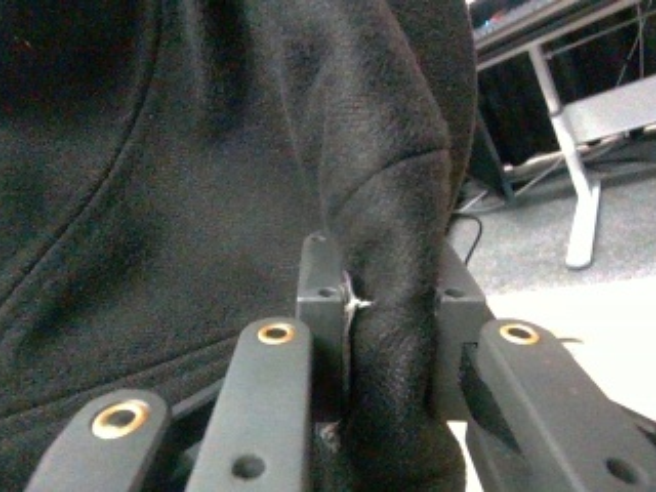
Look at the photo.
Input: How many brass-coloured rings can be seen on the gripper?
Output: Three rings
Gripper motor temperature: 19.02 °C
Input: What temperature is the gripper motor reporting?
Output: The gripper motor is reporting 19.02 °C.
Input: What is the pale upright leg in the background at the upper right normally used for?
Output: It is normally used to hold up a table or desk.
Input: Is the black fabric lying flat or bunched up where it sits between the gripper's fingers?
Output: It is bunched up into a fold between the fingers.
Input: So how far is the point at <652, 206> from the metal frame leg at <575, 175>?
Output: Approximately 0.27 m
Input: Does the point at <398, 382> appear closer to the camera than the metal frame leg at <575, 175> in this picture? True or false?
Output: True
